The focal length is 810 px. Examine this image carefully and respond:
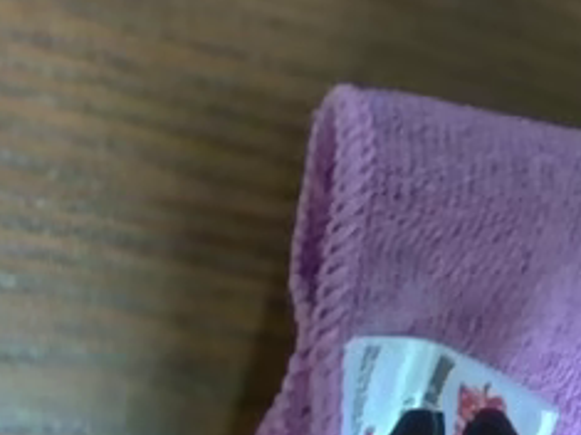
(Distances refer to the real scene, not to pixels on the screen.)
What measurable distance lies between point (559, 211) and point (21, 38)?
99 millimetres

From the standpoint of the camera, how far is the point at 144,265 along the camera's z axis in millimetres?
150

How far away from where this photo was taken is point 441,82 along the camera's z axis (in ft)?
0.516

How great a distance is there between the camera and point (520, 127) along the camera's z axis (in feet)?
0.459

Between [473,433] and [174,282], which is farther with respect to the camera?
[174,282]

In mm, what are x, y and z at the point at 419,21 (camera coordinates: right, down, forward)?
(26, -39, 157)

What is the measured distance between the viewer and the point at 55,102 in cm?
14.8

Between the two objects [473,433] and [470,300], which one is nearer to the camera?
[473,433]

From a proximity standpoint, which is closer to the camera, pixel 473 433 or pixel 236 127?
pixel 473 433

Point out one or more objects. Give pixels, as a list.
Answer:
- small white tag [411,389]

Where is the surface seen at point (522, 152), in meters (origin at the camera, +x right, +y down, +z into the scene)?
(0.041, -0.012, 0.138)

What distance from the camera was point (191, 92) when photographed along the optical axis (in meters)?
0.151

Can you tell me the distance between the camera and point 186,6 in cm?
15.2

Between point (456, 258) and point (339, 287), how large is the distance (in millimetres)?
22

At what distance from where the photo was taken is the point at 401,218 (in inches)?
5.28

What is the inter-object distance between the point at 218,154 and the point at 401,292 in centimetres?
4.3

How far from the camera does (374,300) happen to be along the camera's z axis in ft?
0.436
